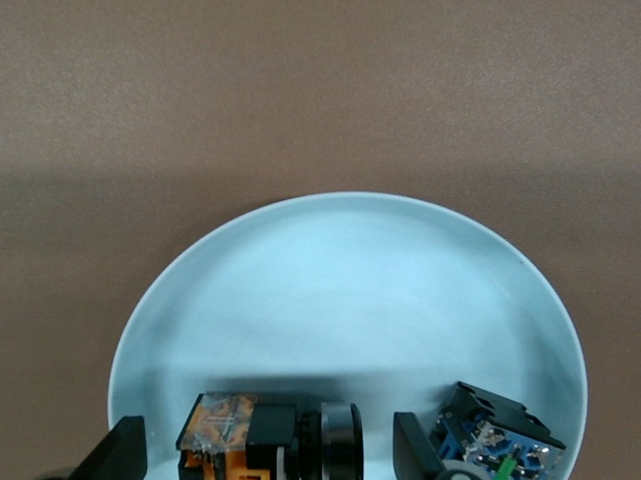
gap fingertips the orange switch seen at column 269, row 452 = 2.0 centimetres
